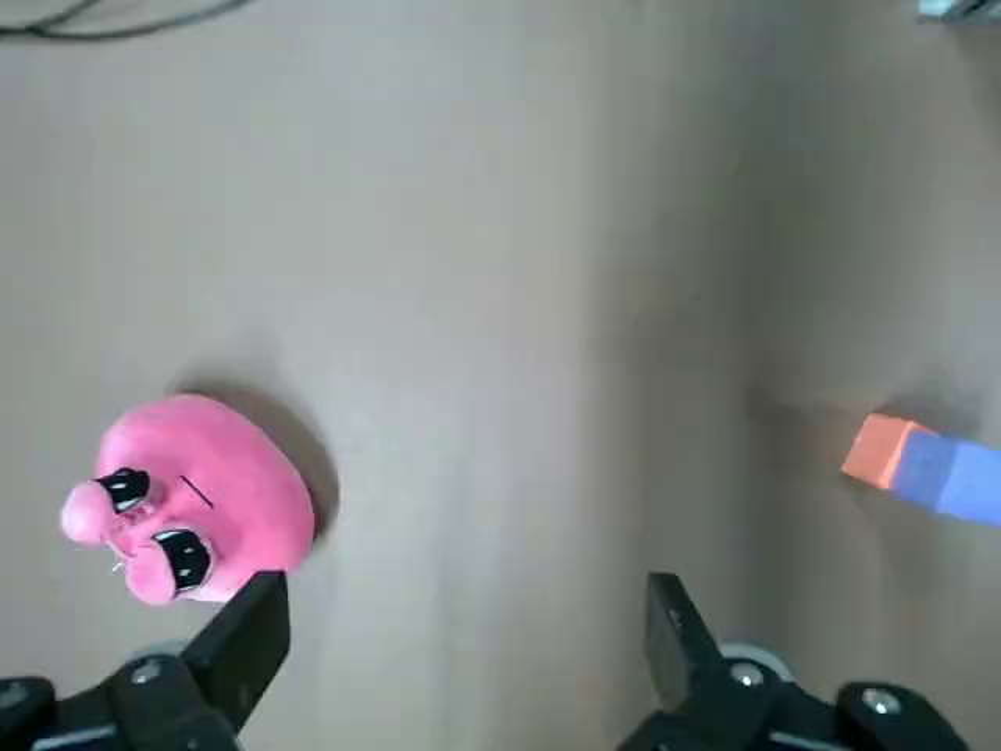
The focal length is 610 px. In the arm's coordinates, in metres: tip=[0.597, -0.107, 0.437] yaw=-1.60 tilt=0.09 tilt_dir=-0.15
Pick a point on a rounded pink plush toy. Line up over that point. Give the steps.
Rounded pink plush toy: pixel (194, 517)
Spot straight below the gripper: (497, 417)
Error right in the image ≈ -0.228 m
Error up in the image ≈ -0.063 m
Image right, in the arm's axes = (cos(yaw), sin(yaw)) = (cos(-1.60), sin(-1.60)) = (-0.029, -1.000)
Image up, in the arm's axes = (-sin(yaw), cos(yaw)) = (1.000, -0.029)
Move = error right * image right + error up * image up = -0.228 * (-0.029, -1.000) + (-0.063) * (1.000, -0.029) = (-0.056, 0.230) m
Goal = tip + move = (0.597, -0.107) + (-0.056, 0.230) = (0.541, 0.123) m
Length of the move = sqrt((-0.056)^2 + 0.230^2) = 0.237 m
Lined up before moving (within 0.02 m)? 0.237 >= 0.02, so no
